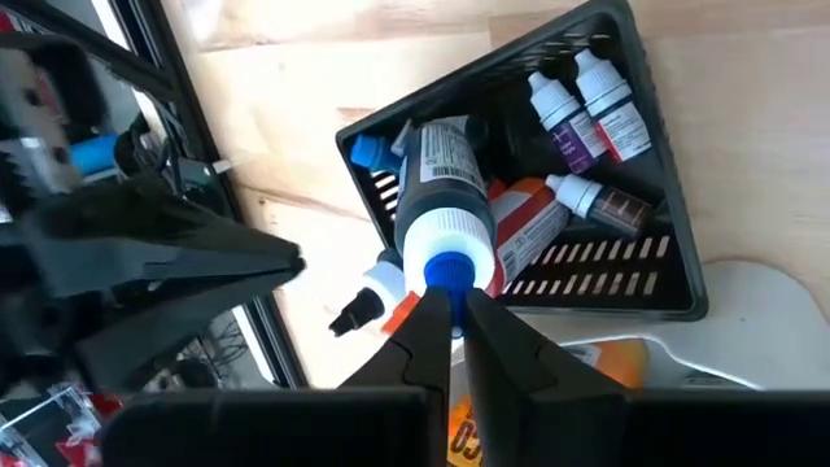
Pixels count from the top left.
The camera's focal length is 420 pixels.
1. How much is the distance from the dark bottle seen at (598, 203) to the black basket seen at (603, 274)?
approx. 3.2 cm
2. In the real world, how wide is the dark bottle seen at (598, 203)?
approx. 1.6 cm
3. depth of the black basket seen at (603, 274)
approx. 18.5 cm
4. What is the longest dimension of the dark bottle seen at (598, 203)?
approx. 4.8 cm
